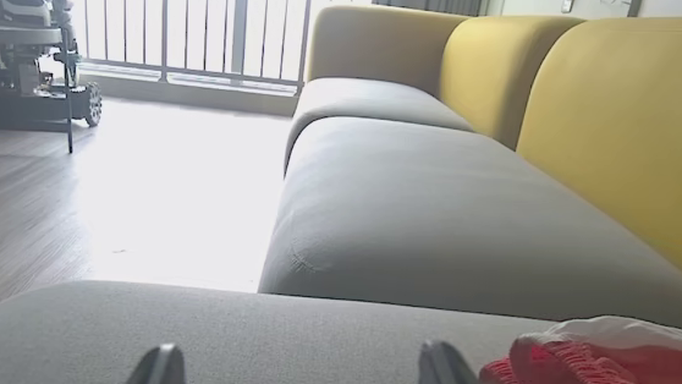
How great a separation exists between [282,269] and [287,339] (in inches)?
10.99

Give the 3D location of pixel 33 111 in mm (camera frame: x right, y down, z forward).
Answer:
(-1261, -332, 2400)

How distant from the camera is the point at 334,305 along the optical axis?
1.699ft

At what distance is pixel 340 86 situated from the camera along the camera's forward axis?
7.348ft

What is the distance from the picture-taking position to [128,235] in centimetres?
149.6

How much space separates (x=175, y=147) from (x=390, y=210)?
5.616 ft

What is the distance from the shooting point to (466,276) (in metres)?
0.724

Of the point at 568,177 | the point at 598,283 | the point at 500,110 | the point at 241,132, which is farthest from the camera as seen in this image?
the point at 241,132

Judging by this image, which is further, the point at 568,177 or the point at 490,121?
the point at 490,121

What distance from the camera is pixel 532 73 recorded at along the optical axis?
64.64 inches

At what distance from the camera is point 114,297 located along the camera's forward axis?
1.627 ft

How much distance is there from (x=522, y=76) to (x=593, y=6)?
17.35 inches

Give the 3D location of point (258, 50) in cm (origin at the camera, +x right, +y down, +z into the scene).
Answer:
(-47.1, -78.4, 342.7)

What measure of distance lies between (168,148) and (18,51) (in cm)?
76.5

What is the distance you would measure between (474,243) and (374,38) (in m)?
1.940

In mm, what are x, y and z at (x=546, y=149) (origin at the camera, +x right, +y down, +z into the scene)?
(460, -92, 1406)

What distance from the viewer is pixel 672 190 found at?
90.7 centimetres

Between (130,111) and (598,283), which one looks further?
(130,111)

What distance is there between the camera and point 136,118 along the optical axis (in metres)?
2.819

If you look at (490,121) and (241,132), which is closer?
(490,121)

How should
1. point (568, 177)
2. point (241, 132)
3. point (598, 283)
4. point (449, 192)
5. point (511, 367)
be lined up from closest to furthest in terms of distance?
point (511, 367) → point (598, 283) → point (449, 192) → point (568, 177) → point (241, 132)

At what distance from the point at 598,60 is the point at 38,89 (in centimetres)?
218.8

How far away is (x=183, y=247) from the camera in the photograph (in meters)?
1.461
